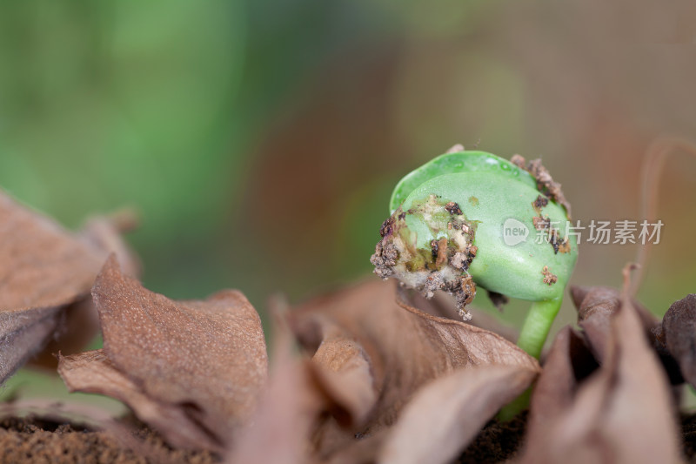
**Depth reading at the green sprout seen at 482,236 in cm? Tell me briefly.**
9.5 centimeters.

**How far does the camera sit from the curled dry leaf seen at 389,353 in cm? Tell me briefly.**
About 10.5 centimeters.

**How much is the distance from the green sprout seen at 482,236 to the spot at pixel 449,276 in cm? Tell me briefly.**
roughly 0.5 centimeters

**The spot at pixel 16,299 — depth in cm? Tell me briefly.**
Somewhere near 10.7 centimeters.

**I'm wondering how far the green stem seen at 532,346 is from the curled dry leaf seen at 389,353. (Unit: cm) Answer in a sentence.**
It comes to 1.5 centimeters.

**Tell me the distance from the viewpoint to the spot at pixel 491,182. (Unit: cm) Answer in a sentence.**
It's roughly 9.7 centimeters from the lens.

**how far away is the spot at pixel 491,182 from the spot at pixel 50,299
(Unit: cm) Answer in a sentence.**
It comes to 5.1 centimeters.

